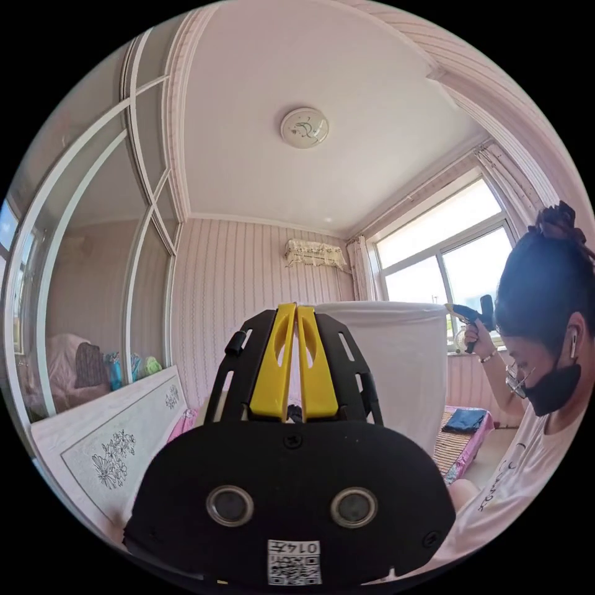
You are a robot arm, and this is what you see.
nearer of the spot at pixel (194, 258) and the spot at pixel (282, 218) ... the spot at pixel (194, 258)
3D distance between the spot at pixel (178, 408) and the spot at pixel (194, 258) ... 1.6 m
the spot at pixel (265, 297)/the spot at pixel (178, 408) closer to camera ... the spot at pixel (178, 408)
